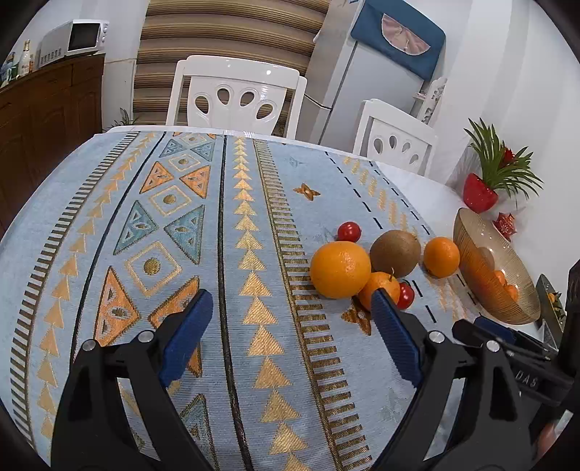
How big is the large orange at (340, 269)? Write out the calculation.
Actual size ≈ 4.9 cm
Edge pixels: (340, 241), (340, 297)
Size in the image = 297 − 241 = 56 px
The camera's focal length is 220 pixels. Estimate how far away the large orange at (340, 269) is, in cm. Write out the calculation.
Distance = focal length × actual size ÷ size in the image = 220 × 4.9 ÷ 56 = 19.2 cm
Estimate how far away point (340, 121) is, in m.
1.04
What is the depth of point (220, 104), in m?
0.51
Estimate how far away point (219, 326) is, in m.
0.16
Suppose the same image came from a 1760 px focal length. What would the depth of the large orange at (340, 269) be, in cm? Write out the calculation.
Distance = focal length × actual size ÷ size in the image = 1760 × 4.9 ÷ 56 = 154.0 cm
